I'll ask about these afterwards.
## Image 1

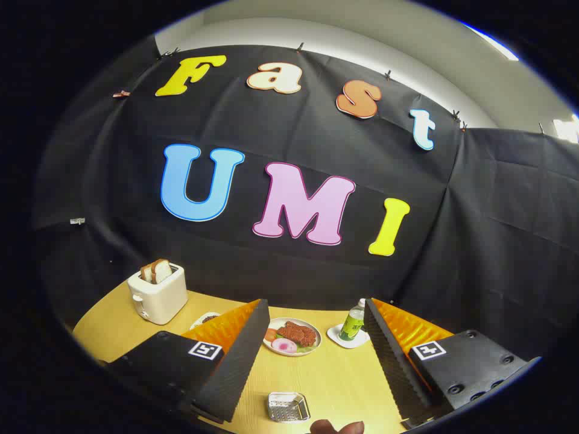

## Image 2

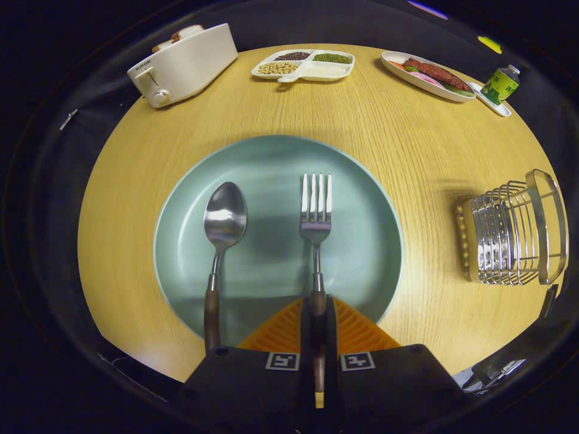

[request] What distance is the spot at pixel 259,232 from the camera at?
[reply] 16.9cm
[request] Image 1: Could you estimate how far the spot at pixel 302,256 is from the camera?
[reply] 72.6cm
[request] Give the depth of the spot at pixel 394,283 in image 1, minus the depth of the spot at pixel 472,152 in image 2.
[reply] 66.0cm
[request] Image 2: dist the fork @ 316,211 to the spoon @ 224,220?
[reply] 8.1cm
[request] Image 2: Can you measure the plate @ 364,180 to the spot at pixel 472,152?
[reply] 18.4cm
